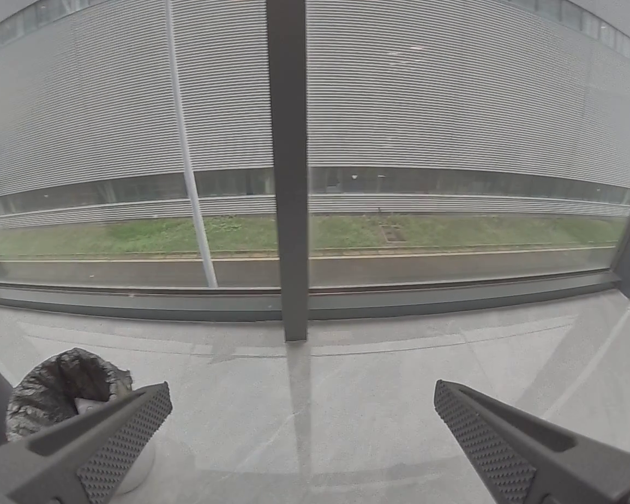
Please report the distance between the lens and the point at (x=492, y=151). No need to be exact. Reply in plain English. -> 27 in or so.
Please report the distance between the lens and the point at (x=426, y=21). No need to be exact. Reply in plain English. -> 20 in or so.
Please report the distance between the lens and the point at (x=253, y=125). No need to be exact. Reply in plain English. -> 24 in or so.
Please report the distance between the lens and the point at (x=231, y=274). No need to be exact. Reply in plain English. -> 33 in or so.
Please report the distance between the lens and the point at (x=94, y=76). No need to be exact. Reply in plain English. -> 20 in or so.
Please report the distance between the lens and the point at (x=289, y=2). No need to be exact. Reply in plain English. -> 14 in or so.
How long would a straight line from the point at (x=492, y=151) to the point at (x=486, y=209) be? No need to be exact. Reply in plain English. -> Straight line: 7 in.
